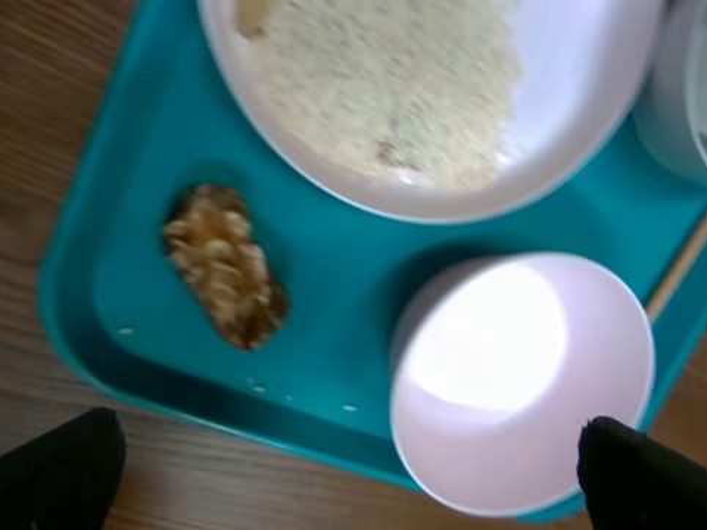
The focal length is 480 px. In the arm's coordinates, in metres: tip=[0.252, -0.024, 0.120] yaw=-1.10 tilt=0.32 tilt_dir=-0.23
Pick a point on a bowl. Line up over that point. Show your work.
Bowl: pixel (536, 315)
Where the gripper would land: (294, 283)
Error right in the image ≈ 0.117 m
Error up in the image ≈ -0.021 m
Image right, in the arm's axes = (cos(yaw), sin(yaw)) = (cos(-1.10), sin(-1.10)) = (0.454, -0.891)
Image up, in the arm's axes = (-sin(yaw), cos(yaw)) = (0.891, 0.454)
Move = error right × image right + error up × image up = 0.117 × (0.454, -0.891) + (-0.021) × (0.891, 0.454) = (0.034, -0.114) m
Target = tip + move = (0.252, -0.024) + (0.034, -0.114) = (0.286, -0.138) m
Distance to move = √(0.034² + (-0.114)²) = 0.119 m
Lined up already (within 0.02 m)? 0.119 ≥ 0.02, so no
